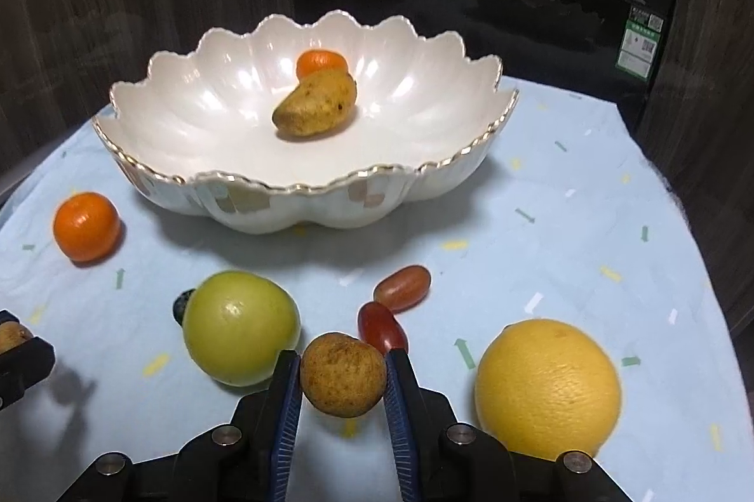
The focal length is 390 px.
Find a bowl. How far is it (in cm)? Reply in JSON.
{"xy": [192, 134], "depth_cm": 28.6}
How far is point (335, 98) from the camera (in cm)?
26.5
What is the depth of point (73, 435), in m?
0.138
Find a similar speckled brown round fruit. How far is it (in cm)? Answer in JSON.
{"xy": [340, 369], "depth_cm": 10.1}
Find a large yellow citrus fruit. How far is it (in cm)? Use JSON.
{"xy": [549, 389], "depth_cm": 10.6}
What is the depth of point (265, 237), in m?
0.223
